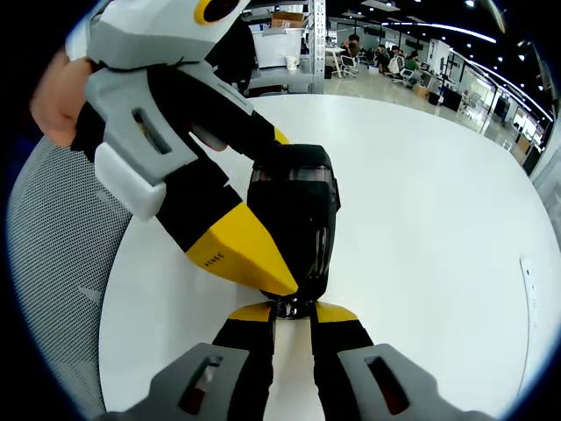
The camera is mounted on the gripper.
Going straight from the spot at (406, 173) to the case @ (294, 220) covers 0.194 meters.
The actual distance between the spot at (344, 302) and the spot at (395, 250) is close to 0.064 meters.
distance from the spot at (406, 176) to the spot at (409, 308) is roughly 0.155 meters
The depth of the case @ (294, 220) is 0.082 meters.
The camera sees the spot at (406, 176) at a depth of 0.192 meters.
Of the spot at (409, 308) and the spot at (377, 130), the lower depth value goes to the spot at (409, 308).
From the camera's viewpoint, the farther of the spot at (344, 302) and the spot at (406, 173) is the spot at (406, 173).
